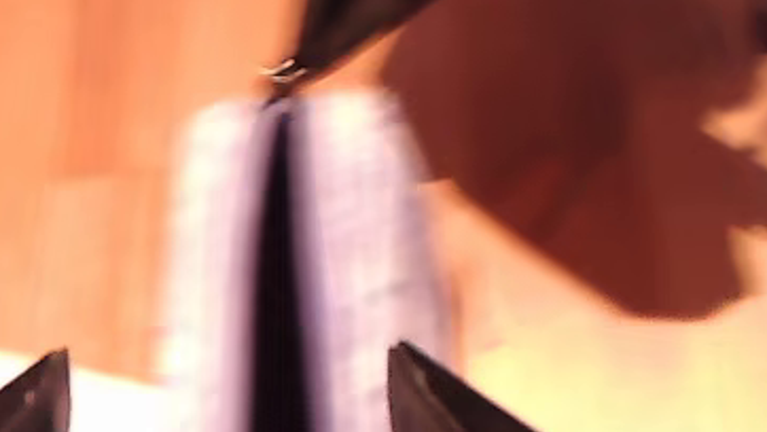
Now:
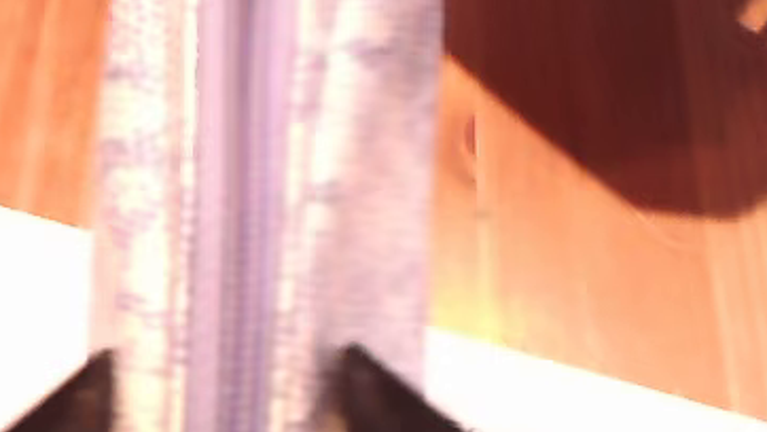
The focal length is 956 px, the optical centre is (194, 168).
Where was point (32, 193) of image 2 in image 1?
[138, 355]
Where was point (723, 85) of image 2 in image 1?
[689, 202]
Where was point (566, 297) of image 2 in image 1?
[569, 402]
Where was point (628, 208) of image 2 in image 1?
[615, 319]
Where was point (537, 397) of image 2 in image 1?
out of view
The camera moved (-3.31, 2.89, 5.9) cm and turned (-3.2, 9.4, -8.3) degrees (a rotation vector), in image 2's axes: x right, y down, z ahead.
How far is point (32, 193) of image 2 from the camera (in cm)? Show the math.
Same point in image 1: (138, 355)
Lens distortion: small
Corrected for the turn = (138, 355) rotated by (3.2, -9.4, 8.3) degrees = (-44, 283)
Parallax in y = 283 - 193 = 90 px
Pixels from centre = 283 - 168 = 115 px
Depth = (focal length * move down - pixels from centre * move ahead) / parallax = (956 * 2.89 - 115 * 5.9) / 90 = (2762.84 - 678.5) / 90 = 2084.34 / 90 = 23.2 cm
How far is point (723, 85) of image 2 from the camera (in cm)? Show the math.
Same point in image 1: (689, 202)
Lens distortion: small
Corrected for the turn = (689, 202) rotated by (3.2, -9.4, 8.3) degrees = (498, 204)
Parallax in x = 498 - 723 = -225 px
Pixels from centre = 498 - 194 = 304 px
Depth = (focal length * move right - pixels from centre * move ahead) / parallax = (956 * (-3.31) - 304 * 5.9) / (-225) = (-3164.36 - 1793.6) / (-225) = -4957.96 / (-225) = 22.0 cm
